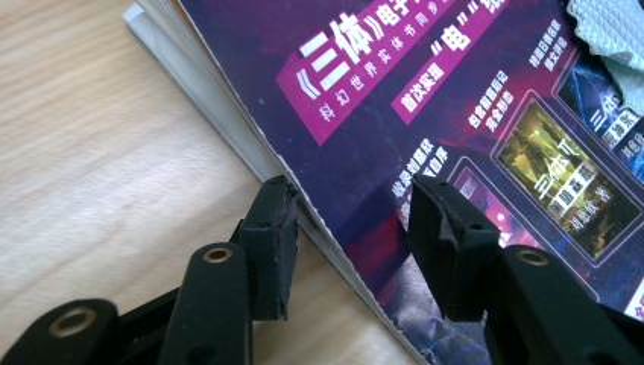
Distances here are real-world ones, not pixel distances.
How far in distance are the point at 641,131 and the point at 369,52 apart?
0.131 metres

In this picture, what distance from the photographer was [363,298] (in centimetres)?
10.7

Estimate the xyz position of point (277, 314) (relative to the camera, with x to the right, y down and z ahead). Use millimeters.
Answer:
(-10, 29, 72)

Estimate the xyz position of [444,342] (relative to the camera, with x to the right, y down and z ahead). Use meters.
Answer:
(0.036, 0.046, 0.094)

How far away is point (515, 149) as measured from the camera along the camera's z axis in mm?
126

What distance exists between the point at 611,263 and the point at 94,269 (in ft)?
0.578

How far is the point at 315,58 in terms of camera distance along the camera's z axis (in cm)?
10.2

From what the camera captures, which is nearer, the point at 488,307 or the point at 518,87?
the point at 488,307

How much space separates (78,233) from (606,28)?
0.734 ft

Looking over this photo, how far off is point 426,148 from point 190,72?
3.32 inches

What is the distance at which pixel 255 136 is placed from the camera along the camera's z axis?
98mm

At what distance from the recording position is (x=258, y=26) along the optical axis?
9.9 centimetres

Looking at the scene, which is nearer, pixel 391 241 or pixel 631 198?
pixel 391 241

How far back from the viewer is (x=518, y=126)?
131 mm

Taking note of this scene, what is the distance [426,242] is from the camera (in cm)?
8.5

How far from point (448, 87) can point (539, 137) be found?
49 millimetres

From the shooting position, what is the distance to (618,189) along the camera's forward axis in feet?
0.436

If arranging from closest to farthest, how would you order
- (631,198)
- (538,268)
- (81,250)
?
(538,268) → (81,250) → (631,198)

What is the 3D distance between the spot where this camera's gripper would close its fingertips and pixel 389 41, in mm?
57

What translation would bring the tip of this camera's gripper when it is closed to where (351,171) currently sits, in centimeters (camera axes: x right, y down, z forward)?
(-0.2, -1.0, -1.5)

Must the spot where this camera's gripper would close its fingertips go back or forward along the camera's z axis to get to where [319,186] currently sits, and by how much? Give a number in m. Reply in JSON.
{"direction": "back", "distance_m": 0.018}

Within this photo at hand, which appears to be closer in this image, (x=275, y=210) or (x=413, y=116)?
(x=275, y=210)

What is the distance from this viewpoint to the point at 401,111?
0.350 ft

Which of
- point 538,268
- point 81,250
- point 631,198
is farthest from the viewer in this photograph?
point 631,198

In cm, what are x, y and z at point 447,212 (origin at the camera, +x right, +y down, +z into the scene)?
(2.9, 0.7, 7.6)

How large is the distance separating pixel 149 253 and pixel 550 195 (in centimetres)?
14.3

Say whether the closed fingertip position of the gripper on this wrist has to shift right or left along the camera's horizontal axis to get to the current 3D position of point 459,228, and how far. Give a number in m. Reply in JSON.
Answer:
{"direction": "right", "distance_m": 0.019}
